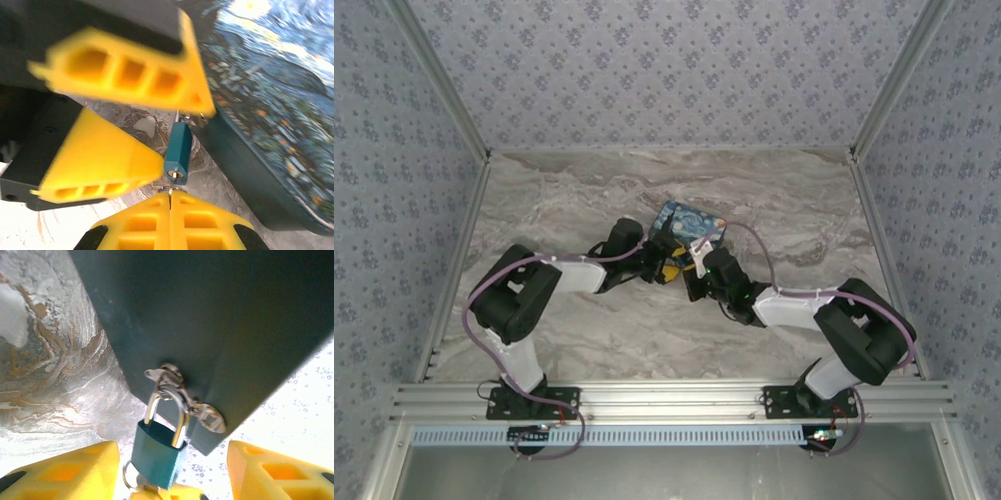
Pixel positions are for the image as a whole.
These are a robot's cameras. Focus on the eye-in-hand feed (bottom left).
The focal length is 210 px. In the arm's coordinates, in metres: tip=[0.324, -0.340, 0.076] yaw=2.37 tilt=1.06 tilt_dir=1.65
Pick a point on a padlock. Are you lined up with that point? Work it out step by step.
Padlock: pixel (158, 450)
Spot straight below the gripper: (169, 450)
Gap right in the picture ≈ -0.004 m
Gap up in the picture ≈ 0.001 m
Picture right, in the arm's axes = (cos(yaw), sin(yaw)) = (cos(2.37), sin(2.37)) = (-0.717, 0.697)
Picture up, in the arm's axes = (-sin(yaw), cos(yaw)) = (-0.697, -0.717)
Move = gap right × picture right + gap up × picture up = -0.004 × (-0.717, 0.697) + 0.001 × (-0.697, -0.717) = (0.002, -0.004) m
Goal = tip + move = (0.324, -0.340) + (0.002, -0.004) = (0.326, -0.344) m
Length of the move = √(0.002² + (-0.004)²) = 0.004 m
Lined up (within 0.02 m)? 0.004 < 0.02, so yes
